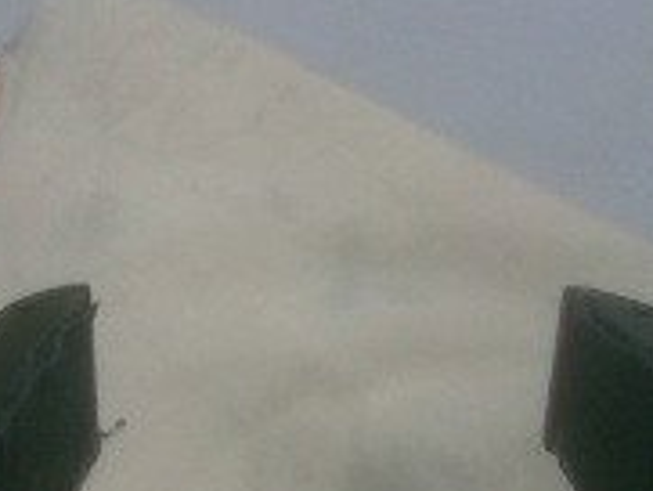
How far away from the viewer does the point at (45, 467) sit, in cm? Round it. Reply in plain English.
In camera coordinates, the point at (45, 467) has a depth of 8 centimetres.
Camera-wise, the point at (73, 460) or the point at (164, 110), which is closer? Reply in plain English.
In the depth comparison of the point at (73, 460) and the point at (164, 110), the closer one is the point at (73, 460).
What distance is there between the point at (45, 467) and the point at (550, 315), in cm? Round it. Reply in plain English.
The distance of the point at (45, 467) from the point at (550, 315) is about 13 centimetres.
